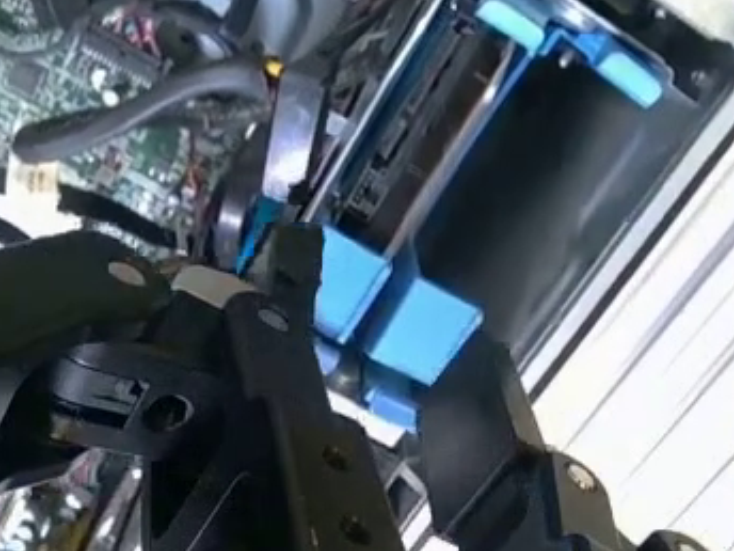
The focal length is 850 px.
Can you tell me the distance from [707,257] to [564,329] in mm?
203

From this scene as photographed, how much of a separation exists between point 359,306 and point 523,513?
0.358ft

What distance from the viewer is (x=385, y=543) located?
0.260 ft

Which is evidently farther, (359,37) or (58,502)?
(58,502)

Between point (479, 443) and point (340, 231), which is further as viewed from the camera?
point (340, 231)

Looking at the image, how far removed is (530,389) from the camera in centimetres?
22.1

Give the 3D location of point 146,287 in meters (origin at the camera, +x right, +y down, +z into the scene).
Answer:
(-0.027, 0.002, 0.104)

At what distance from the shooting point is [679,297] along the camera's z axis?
1.301 ft

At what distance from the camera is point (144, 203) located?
0.350 metres

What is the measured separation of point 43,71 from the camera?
330 mm

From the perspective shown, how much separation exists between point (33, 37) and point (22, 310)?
271mm

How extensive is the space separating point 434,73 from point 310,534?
0.154 m

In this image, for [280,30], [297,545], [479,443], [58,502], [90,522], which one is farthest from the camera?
[58,502]

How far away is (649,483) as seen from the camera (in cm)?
43.3

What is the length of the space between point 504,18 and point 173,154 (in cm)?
18.4

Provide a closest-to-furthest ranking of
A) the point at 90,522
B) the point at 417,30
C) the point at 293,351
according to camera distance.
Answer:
the point at 293,351 < the point at 417,30 < the point at 90,522

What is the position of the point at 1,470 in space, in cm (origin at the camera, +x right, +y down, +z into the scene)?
(-4.1, 2.2, 9.2)

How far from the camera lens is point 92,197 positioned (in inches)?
9.24

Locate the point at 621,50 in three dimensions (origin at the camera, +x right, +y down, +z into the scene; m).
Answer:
(0.059, -0.052, 0.201)

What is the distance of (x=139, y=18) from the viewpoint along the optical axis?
12.59 inches

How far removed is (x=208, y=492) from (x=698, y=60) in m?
0.163

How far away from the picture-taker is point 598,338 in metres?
0.403

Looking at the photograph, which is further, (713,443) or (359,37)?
(713,443)
